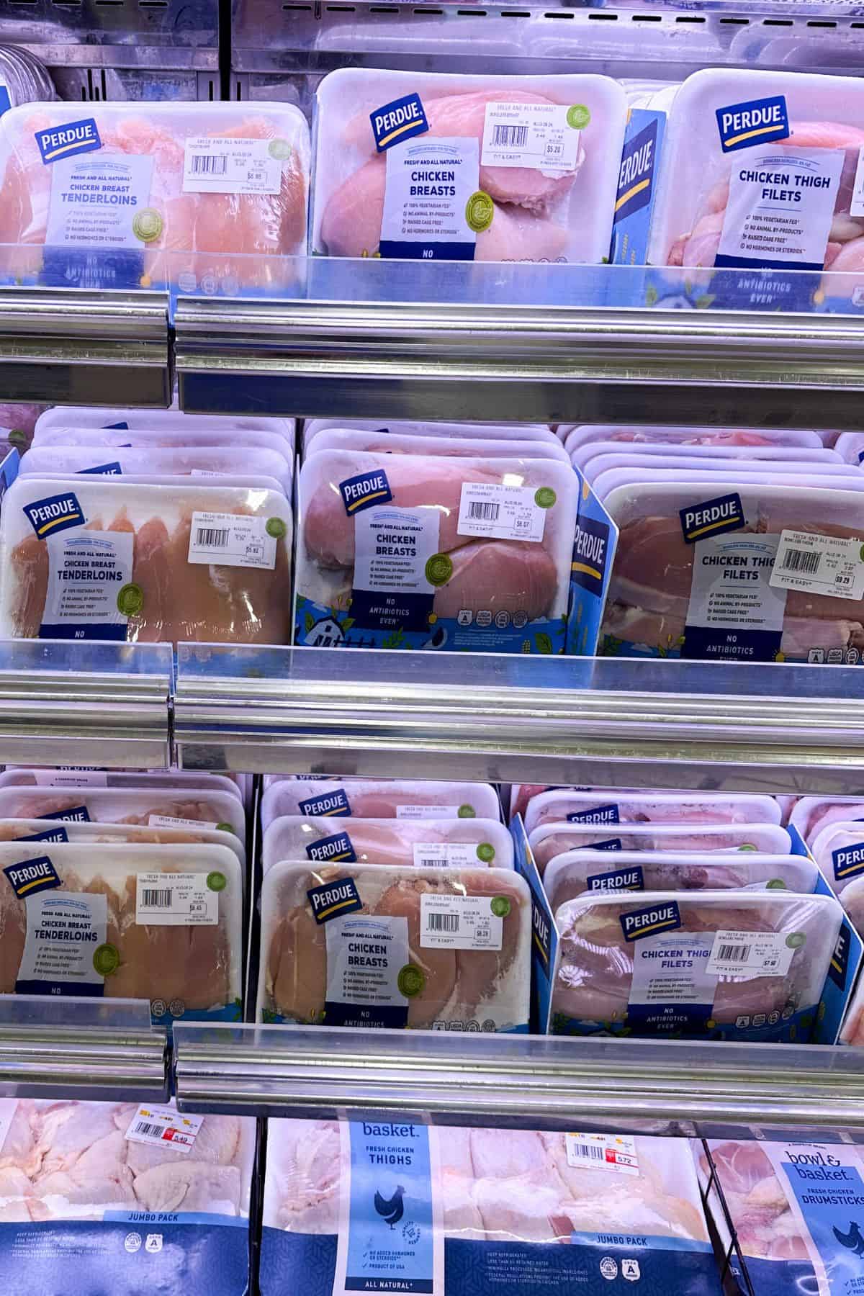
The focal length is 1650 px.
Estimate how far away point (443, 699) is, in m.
1.134
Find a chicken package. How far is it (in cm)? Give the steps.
Position in the image: (465, 166)
Edge pixels: (317, 166), (618, 166)
Size in the image = 618 - 317 = 301 px
Physical size ≈ 22.4 cm
Distance from the camera = focal length * physical size / size in the image = 1650 * 22.4 / 301 = 122.8 cm
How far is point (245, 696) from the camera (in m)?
1.122
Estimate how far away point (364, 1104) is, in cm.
118.7
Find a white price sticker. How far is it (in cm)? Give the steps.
Position in the image: (753, 952)
Edge pixels: (709, 958), (805, 941)
Size in the image = sqrt((805 - 709)^2 + (958 - 941)^2) = 97 px
Physical size ≈ 7.6 cm
Distance from the camera = focal length * physical size / size in the image = 1650 * 7.6 / 97 = 129.3 cm
